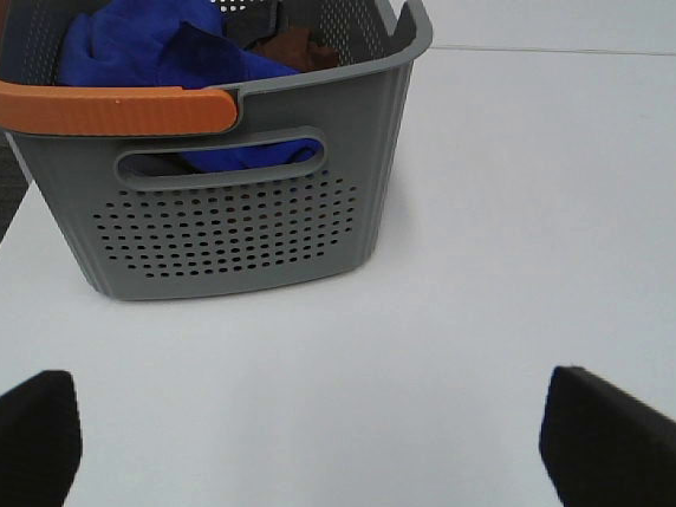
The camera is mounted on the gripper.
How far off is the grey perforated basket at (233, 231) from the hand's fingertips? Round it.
~28 cm

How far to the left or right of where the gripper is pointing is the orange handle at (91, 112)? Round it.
11 cm left

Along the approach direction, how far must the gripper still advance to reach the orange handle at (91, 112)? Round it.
~20 cm

